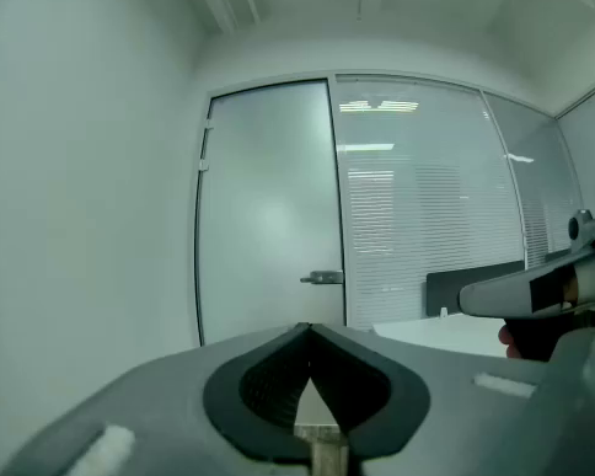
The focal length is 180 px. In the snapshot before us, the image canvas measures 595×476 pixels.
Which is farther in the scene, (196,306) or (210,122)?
(210,122)

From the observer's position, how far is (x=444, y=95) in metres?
0.930

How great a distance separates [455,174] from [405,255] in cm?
61.9

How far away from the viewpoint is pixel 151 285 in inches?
35.34

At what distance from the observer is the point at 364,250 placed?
36.25 inches

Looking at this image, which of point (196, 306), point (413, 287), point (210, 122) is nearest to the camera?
point (413, 287)

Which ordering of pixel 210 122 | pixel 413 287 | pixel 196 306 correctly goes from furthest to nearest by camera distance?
pixel 210 122, pixel 196 306, pixel 413 287

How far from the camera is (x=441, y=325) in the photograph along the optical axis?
703 mm

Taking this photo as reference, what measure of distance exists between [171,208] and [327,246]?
3.231ft

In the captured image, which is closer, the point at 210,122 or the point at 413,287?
the point at 413,287

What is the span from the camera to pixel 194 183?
1.073 meters

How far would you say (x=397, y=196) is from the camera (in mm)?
922

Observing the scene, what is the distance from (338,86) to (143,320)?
187.6 cm

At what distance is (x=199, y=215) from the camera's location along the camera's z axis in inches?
42.11

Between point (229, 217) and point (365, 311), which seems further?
point (229, 217)

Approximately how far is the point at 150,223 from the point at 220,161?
57.0 centimetres

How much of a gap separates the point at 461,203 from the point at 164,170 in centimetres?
187.1

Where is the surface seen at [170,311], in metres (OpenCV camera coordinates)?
(-0.779, 0.451, 0.972)

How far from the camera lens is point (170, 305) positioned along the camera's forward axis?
0.980 meters

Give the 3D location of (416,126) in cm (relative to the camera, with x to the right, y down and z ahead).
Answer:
(74.6, -71.1, 94.3)

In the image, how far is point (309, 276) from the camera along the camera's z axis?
3.119 ft

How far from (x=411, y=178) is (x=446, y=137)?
17.77 inches

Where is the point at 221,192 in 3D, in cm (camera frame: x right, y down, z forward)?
(-45.8, -27.5, 106.4)
